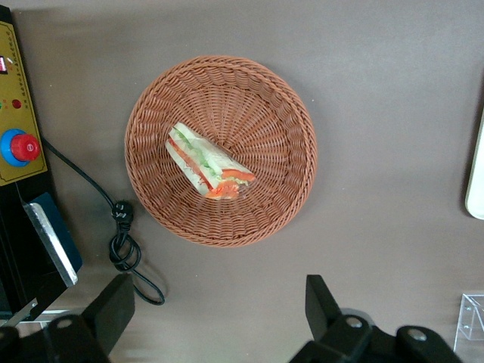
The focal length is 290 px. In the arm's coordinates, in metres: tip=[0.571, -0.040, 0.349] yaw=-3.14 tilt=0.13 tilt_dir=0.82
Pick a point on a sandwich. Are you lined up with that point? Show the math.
Sandwich: pixel (205, 162)
Spot straight below the gripper: (251, 172)
Gap right in the picture ≈ -0.060 m
Gap up in the picture ≈ 0.020 m
Picture right, in the arm's axes = (cos(yaw), sin(yaw)) = (cos(-3.14), sin(-3.14)) = (-1.000, -0.002)
Picture up, in the arm's axes = (-sin(yaw), cos(yaw)) = (0.002, -1.000)
Move = gap right · picture right + gap up · picture up = -0.060 · (-1.000, -0.002) + 0.020 · (0.002, -1.000) = (0.060, -0.020) m
New position = tip + move = (0.571, -0.040) + (0.060, -0.020) = (0.631, -0.060) m
Length of the move = √(0.060² + (-0.020)²) = 0.063 m
Lined up (within 0.02 m)? 0.063 ≥ 0.02, so no
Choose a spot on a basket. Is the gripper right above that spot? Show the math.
Basket: pixel (291, 189)
Spot straight below the gripper: (251, 172)
Gap right in the picture ≈ 0.061 m
Gap up in the picture ≈ -0.034 m
Picture right, in the arm's axes = (cos(yaw), sin(yaw)) = (cos(-3.14), sin(-3.14)) = (-1.000, -0.002)
Picture up, in the arm's axes = (-sin(yaw), cos(yaw)) = (0.002, -1.000)
Move = gap right · picture right + gap up · picture up = 0.061 · (-1.000, -0.002) + (-0.034) · (0.002, -1.000) = (-0.061, 0.034) m
New position = tip + move = (0.571, -0.040) + (-0.061, 0.034) = (0.510, -0.006) m
Length of the move = √((-0.061)² + 0.034²) = 0.070 m
Lined up (within 0.02 m)? 0.070 ≥ 0.02, so no
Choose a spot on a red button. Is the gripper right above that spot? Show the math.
Red button: pixel (23, 147)
Spot straight below the gripper: (251, 172)
Gap right in the picture ≈ -0.337 m
Gap up in the picture ≈ 0.037 m
Picture right, in the arm's axes = (cos(yaw), sin(yaw)) = (cos(-3.14), sin(-3.14)) = (-1.000, -0.002)
Picture up, in the arm's axes = (-sin(yaw), cos(yaw)) = (0.002, -1.000)
Move = gap right · picture right + gap up · picture up = -0.337 · (-1.000, -0.002) + 0.037 · (0.002, -1.000) = (0.337, -0.036) m
New position = tip + move = (0.571, -0.040) + (0.337, -0.036) = (0.908, -0.076) m
Length of the move = √(0.337² + (-0.036)²) = 0.339 m
Lined up (within 0.02 m)? 0.339 ≥ 0.02, so no
